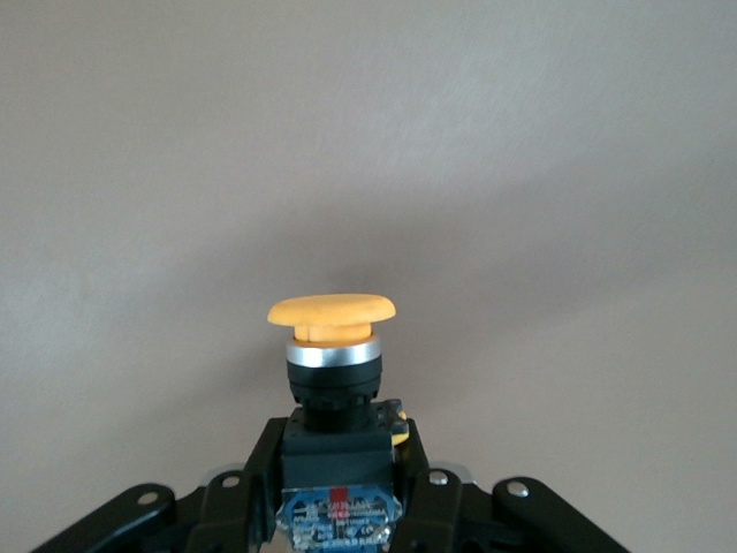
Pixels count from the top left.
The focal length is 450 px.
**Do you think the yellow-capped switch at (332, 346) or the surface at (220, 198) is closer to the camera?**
yellow-capped switch at (332, 346)

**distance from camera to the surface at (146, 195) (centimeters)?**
26.0

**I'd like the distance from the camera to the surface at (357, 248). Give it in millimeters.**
259

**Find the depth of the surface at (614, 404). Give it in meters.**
0.270

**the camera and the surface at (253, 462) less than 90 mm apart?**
Nope.

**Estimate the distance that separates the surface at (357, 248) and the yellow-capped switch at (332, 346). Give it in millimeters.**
136

